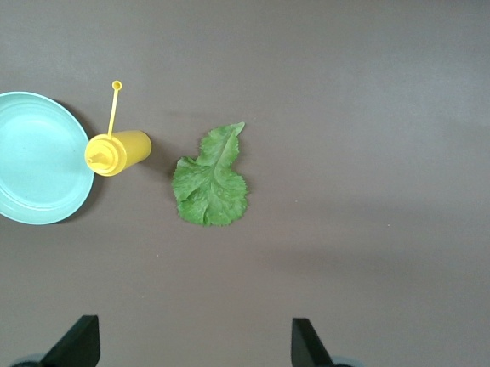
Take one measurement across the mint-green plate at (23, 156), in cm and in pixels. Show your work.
Actual size ≈ 19.9 cm
Opposite edges: (15, 92), (37, 224)
Size in pixels = √((37 - 15)² + (224 - 92)²) = 134 px
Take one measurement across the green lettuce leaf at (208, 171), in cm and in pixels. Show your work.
Actual size ≈ 14.4 cm
Opposite edges: (206, 133), (211, 225)
Size in pixels = √((211 - 206)² + (225 - 133)²) = 92 px
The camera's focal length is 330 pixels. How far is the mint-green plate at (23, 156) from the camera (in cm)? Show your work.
Distance from the camera = focal length × actual size / size in pixels = 330 × 19.9 / 134 = 49.0 cm
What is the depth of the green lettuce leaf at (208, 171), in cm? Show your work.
Distance from the camera = focal length × actual size / size in pixels = 330 × 14.4 / 92 = 51.7 cm
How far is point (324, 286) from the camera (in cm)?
56.0
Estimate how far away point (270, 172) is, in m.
0.513
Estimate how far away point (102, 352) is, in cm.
60.2
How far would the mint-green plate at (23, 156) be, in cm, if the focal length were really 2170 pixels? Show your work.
Distance from the camera = focal length × actual size / size in pixels = 2170 × 19.9 / 134 = 322.3 cm
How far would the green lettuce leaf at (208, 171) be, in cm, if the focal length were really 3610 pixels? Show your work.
Distance from the camera = focal length × actual size / size in pixels = 3610 × 14.4 / 92 = 565.0 cm
